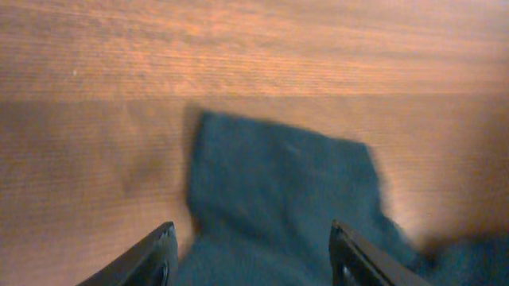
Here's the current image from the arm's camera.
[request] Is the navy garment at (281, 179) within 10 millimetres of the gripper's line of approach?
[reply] No.
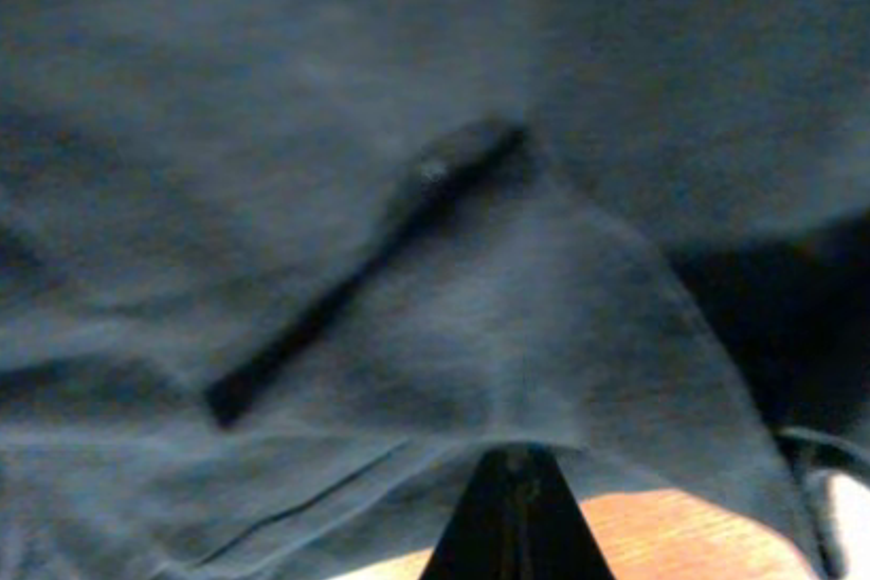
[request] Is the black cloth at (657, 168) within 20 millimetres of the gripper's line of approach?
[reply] No.
